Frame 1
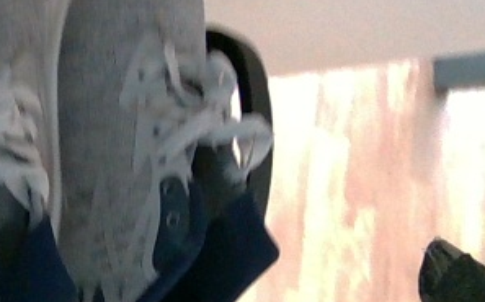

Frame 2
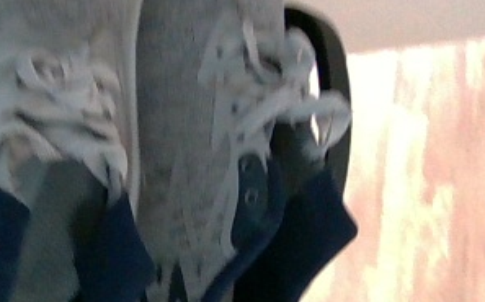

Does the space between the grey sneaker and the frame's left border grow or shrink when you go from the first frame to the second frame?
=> grow
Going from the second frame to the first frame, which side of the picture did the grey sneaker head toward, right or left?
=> left
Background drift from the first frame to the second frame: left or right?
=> right
